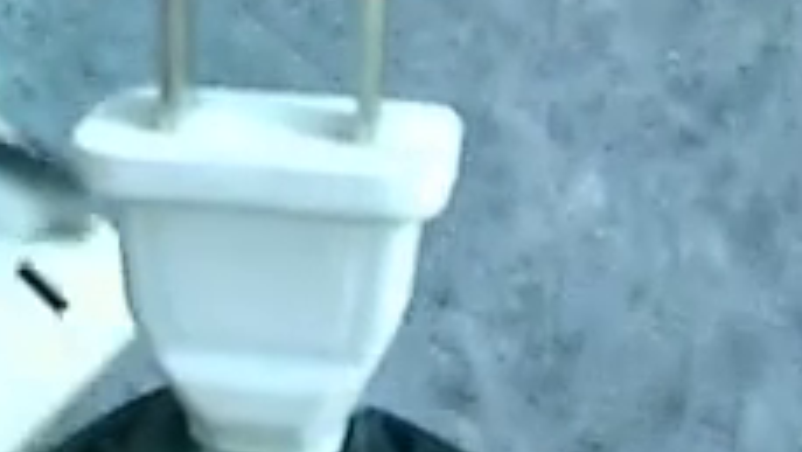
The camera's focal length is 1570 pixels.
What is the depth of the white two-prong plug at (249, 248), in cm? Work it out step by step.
True span ≈ 2.1 cm
Opposite edges: (101, 201), (408, 299)
Span in the image = sqrt((408 - 101)^2 + (299 - 201)^2) = 322 px
Depth = focal length * true span / span in the image = 1570 * 2.1 / 322 = 10.2 cm
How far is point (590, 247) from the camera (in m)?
0.17
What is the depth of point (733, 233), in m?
0.18
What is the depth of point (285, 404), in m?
0.11
